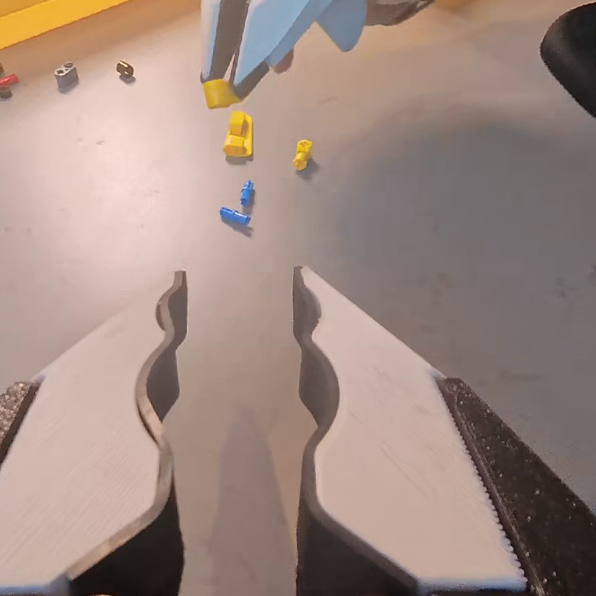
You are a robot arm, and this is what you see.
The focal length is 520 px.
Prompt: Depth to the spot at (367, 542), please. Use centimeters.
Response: Roughly 6.7cm from the viewpoint.

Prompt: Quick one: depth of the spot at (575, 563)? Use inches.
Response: I'd say 2.6in.

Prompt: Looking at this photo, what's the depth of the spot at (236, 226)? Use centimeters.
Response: Roughly 25.3cm.

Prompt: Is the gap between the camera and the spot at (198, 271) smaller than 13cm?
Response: no

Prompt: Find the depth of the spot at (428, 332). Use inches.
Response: That's 8.7in.

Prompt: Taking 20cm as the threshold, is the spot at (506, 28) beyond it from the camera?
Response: yes

